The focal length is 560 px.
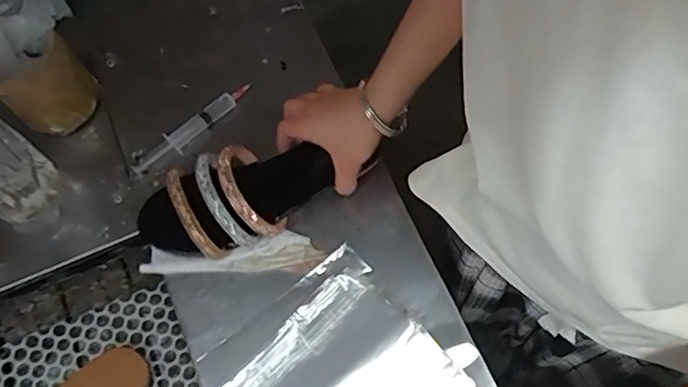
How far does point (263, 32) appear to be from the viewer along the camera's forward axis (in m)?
0.665

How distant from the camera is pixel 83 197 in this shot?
23.43 inches

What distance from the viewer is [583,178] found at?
28.8cm

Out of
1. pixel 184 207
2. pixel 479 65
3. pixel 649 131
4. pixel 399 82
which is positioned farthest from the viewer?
pixel 184 207

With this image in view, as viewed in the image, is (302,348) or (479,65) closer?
(479,65)

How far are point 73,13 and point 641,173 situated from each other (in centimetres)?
175.2

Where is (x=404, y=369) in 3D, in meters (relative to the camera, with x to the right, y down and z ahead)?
(0.055, 0.161, 0.506)

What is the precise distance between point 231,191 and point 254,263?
0.082 metres

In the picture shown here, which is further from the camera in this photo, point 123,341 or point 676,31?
point 123,341

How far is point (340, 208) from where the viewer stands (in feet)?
1.888

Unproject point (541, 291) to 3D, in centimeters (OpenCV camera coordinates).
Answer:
(16.3, 8.0, 45.2)

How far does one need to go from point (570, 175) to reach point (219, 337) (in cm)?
36.1

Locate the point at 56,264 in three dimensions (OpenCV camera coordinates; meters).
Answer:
(-0.279, 0.070, 0.565)

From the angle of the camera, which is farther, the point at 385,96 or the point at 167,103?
the point at 167,103

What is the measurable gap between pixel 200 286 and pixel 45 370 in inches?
6.60

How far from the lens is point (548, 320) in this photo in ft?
1.680

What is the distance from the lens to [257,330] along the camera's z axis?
0.525 m

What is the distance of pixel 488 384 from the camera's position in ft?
1.618

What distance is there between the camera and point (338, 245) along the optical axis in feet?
1.817

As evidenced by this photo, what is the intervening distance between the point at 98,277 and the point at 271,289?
0.190 meters

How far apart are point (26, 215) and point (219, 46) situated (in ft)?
0.885

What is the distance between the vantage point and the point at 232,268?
551mm

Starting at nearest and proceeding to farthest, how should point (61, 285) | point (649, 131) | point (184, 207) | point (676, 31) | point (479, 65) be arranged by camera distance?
point (676, 31) → point (649, 131) → point (479, 65) → point (184, 207) → point (61, 285)
